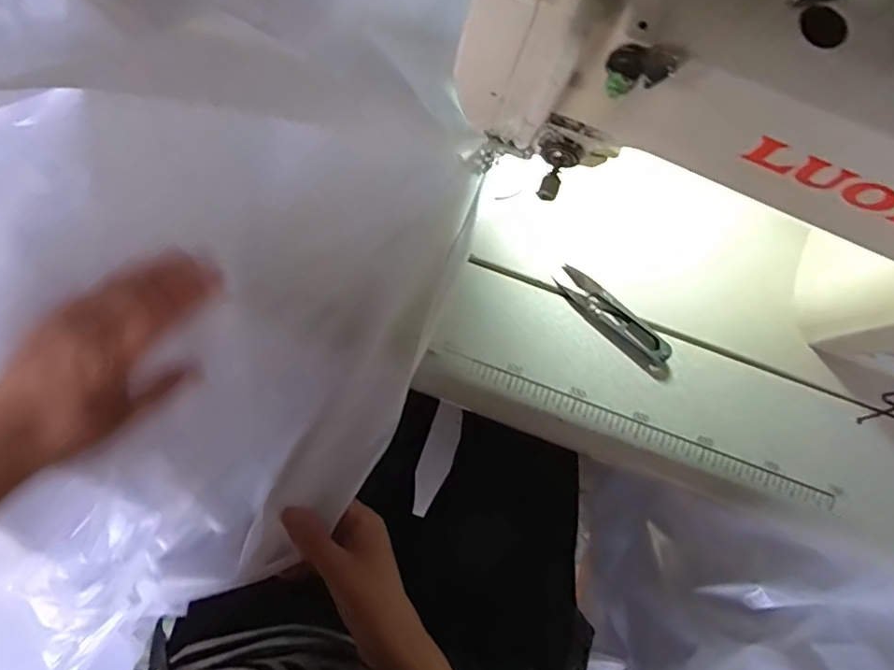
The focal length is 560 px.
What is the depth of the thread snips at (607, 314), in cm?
43.6
